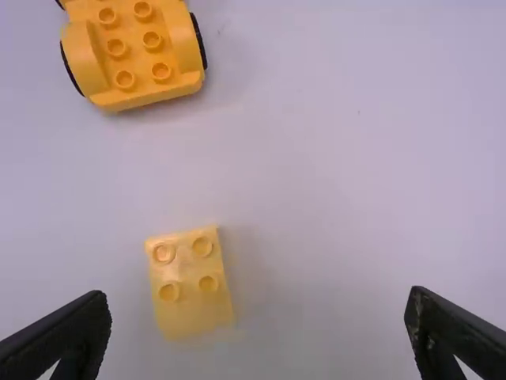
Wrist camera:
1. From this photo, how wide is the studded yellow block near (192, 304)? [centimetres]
2.9 centimetres
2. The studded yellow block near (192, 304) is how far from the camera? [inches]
5.0 inches
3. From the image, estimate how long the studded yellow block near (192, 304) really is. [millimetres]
43 millimetres
